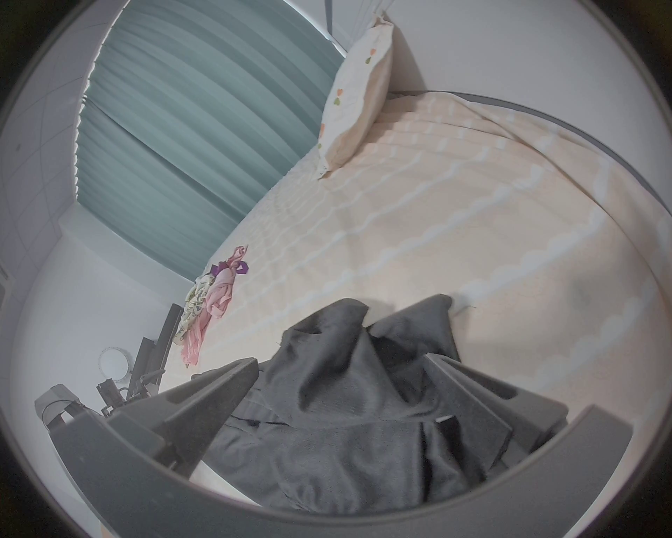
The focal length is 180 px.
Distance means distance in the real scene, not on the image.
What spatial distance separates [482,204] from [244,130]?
5.207ft

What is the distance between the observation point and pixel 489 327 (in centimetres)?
10.1

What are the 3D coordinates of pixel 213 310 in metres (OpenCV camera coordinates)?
(-0.368, 0.125, 0.479)

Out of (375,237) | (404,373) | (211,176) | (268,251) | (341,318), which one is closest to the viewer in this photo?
(404,373)

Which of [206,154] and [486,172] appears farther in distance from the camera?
[206,154]

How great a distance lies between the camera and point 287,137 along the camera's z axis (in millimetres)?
1164

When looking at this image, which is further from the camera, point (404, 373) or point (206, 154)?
point (206, 154)

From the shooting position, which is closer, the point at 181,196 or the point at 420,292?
the point at 420,292

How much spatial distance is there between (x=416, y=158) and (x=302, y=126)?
4.216ft

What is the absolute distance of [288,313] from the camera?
10.27 inches

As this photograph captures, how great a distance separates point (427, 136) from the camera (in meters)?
0.256

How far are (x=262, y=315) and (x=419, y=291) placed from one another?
27.0cm

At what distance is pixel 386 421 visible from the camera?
3.87 inches

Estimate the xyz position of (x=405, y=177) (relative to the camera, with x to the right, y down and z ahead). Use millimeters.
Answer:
(106, -139, 247)

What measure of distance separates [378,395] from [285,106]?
1564 mm

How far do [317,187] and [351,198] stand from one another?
0.179 m

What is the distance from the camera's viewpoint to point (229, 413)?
0.061 metres

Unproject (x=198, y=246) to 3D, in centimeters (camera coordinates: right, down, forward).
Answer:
(-164.5, -27.7, 185.5)

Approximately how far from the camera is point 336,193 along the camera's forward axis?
1.164ft

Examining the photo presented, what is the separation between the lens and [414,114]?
321 mm

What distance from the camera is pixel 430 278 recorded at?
152 mm

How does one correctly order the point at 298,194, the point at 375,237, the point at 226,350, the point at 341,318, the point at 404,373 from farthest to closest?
the point at 298,194 → the point at 226,350 → the point at 375,237 → the point at 341,318 → the point at 404,373

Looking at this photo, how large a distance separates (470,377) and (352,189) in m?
0.332
